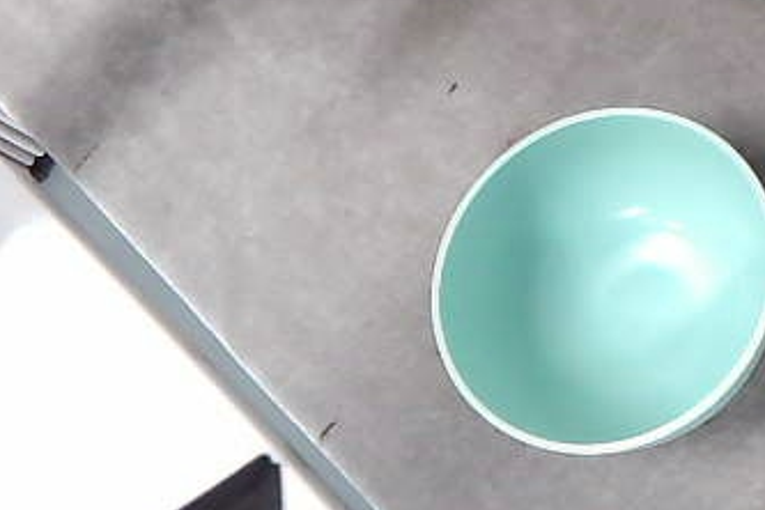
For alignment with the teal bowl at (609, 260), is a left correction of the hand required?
No.
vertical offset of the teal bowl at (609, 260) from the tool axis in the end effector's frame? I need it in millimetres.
Down 80 mm.
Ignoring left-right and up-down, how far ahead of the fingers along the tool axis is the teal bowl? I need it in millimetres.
About 260 mm.
